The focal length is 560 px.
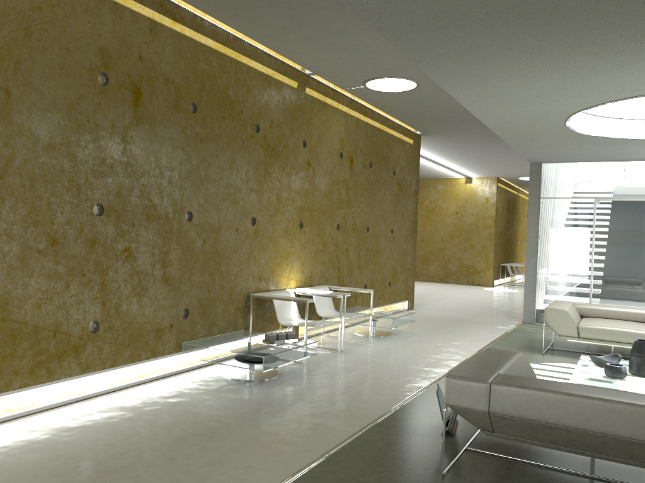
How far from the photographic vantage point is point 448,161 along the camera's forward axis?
544 inches

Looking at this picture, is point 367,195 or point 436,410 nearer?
point 436,410

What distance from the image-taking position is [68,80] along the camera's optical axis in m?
4.00

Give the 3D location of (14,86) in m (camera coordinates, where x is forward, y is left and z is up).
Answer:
(3.66, 2.01, 1.02)

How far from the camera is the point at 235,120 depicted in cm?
568

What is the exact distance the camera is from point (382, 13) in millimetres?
3424

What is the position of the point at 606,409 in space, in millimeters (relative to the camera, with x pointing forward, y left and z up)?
(2722, -1383, -821)

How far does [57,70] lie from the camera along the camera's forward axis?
392cm

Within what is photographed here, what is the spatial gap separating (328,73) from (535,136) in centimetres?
276

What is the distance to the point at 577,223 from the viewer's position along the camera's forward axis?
9073 mm

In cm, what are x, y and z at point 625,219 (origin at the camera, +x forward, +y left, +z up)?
(870, -472, 34)

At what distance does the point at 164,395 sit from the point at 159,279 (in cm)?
99

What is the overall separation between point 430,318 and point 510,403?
6585 millimetres

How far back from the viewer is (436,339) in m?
7.43

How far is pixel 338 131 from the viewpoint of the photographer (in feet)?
25.1

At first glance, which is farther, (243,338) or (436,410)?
(243,338)

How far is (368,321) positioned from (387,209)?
2350 millimetres

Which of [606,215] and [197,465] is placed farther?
[606,215]

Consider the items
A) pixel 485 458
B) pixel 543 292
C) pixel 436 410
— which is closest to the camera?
pixel 485 458

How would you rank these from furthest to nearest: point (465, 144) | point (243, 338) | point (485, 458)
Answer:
point (465, 144)
point (243, 338)
point (485, 458)

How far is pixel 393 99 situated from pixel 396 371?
4.07 m

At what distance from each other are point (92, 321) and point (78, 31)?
2148 mm

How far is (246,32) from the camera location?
18.1 feet
